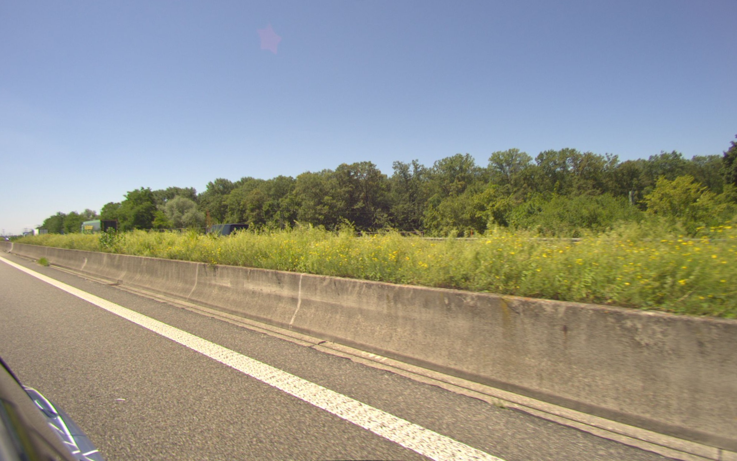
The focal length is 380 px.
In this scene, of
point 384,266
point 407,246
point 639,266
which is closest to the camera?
point 639,266

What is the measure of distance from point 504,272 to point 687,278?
1.62m

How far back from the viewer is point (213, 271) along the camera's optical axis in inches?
311

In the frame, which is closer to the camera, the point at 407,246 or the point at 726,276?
the point at 726,276

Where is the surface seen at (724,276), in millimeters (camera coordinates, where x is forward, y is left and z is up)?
(3178, -3003, -383)

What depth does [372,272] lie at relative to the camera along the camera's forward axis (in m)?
5.42

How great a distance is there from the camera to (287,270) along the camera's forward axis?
685 centimetres

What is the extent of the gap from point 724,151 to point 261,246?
63.0m

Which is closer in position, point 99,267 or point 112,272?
point 112,272

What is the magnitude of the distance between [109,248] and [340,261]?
11987 millimetres

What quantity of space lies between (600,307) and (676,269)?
0.74 meters

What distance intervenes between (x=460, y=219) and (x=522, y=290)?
28.6 metres

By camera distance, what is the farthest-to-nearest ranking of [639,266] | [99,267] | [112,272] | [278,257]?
[99,267] → [112,272] → [278,257] → [639,266]

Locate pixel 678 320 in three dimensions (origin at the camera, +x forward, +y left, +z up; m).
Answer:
(2.88, -2.37, -0.67)

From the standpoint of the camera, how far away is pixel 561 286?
363 centimetres

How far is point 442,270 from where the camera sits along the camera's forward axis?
195 inches

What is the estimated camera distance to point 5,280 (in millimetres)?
13340

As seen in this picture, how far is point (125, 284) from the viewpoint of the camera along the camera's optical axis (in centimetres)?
1118

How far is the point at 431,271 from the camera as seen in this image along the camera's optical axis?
4735mm

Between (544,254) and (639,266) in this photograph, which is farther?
(544,254)

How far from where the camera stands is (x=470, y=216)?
31.0 meters

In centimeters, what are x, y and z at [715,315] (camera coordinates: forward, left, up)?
(284, -261, -62)

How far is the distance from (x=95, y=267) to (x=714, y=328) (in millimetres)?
16859
